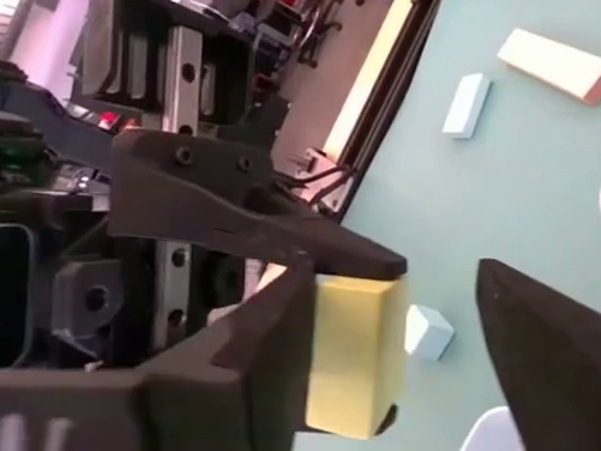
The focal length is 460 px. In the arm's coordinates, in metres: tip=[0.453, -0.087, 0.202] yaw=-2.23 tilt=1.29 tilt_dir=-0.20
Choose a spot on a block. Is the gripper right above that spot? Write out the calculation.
Block: at (428, 329)
Going straight down, the gripper lands at: (395, 277)
Gap right in the picture ≈ -0.178 m (as if seen from straight overhead; perspective puts the point's pixel right of the landing spot)
Gap up in the picture ≈ 0.092 m (as if seen from straight overhead; perspective puts the point's pixel below the landing spot)
Picture right, in the arm's axes = (cos(yaw), sin(yaw)) = (cos(-2.23), sin(-2.23)) = (-0.612, -0.790)
Picture up, in the arm's axes = (-sin(yaw), cos(yaw)) = (0.790, -0.612)
Move = gap right * picture right + gap up * picture up = -0.178 * (-0.612, -0.790) + 0.092 * (0.790, -0.612) = (0.182, 0.084) m
Target = tip + move = (0.453, -0.087) + (0.182, 0.084) = (0.635, -0.003) m
Length of the move = sqrt(0.182^2 + 0.084^2) = 0.200 m
Lined up (within 0.02 m)? 0.200 >= 0.02, so no
